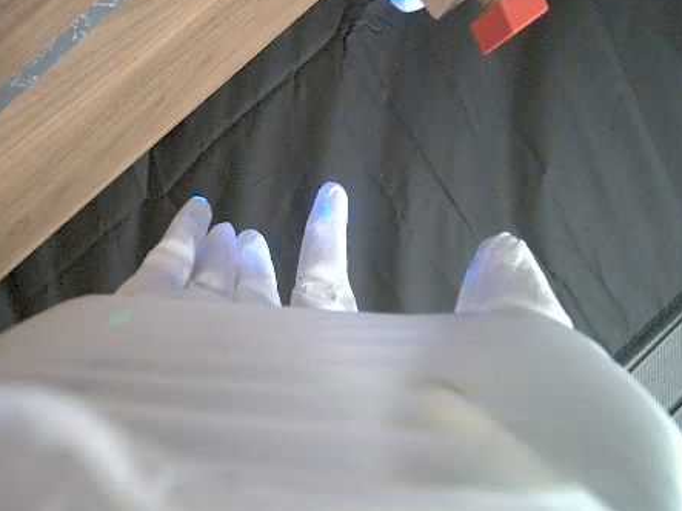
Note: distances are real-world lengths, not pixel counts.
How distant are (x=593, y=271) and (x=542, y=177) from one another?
19.4 cm

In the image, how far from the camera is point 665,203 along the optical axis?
0.758 metres

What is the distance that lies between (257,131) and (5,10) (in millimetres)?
358

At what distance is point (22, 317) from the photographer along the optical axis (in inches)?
18.22

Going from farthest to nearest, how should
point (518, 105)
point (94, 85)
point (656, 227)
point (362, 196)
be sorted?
point (656, 227) → point (518, 105) → point (362, 196) → point (94, 85)

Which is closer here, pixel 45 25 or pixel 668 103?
pixel 45 25

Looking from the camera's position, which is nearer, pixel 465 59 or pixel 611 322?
pixel 465 59

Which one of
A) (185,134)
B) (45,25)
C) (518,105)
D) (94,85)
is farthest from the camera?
(518,105)

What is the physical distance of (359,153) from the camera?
0.598 metres

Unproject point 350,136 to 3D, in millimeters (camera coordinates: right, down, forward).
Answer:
(10, -185, 592)

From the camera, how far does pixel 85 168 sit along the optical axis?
1.310ft

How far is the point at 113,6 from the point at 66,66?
0.206 ft

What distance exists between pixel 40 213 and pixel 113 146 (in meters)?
0.126

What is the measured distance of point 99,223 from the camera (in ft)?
1.583

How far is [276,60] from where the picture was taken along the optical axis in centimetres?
54.5

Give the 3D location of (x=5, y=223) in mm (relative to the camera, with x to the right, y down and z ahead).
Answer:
(-405, -36, 355)

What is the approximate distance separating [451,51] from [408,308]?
1.369 feet

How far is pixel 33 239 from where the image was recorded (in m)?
0.427

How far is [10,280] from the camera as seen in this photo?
0.456 m

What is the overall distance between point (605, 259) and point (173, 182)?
793 mm

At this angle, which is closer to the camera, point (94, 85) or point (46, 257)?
point (94, 85)

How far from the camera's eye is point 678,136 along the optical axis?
0.758 m

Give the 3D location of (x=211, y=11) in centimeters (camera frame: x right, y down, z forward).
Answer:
(-14.4, -24.9, 36.6)
